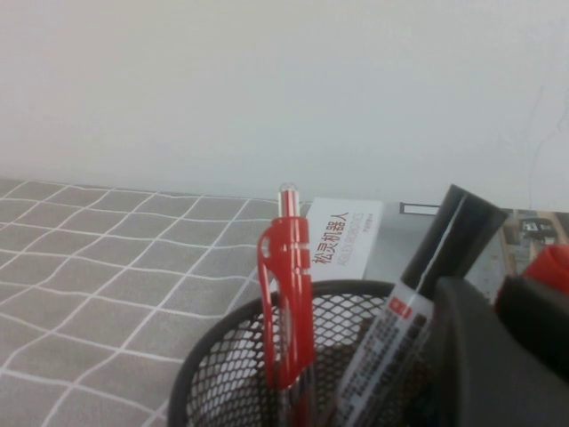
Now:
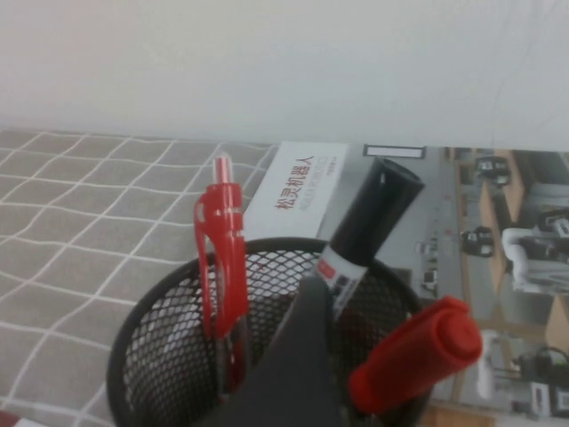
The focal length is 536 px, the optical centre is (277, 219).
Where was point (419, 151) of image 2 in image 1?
hidden
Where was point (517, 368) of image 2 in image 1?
out of view
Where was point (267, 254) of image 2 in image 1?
[331, 298]
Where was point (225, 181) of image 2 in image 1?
[292, 214]
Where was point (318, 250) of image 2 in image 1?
[386, 294]
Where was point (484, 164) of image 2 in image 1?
[529, 225]
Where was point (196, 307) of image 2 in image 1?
[254, 353]
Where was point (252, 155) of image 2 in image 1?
hidden
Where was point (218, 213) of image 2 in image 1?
[284, 248]
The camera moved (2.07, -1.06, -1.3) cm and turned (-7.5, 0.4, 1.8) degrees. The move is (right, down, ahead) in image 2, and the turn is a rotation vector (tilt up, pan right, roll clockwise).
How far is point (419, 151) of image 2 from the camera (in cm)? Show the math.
In image 1: hidden, so can't triangulate
Depth: about 38.5 cm
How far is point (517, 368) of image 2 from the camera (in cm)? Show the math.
In image 1: out of view, so can't triangulate
Depth: about 22.4 cm
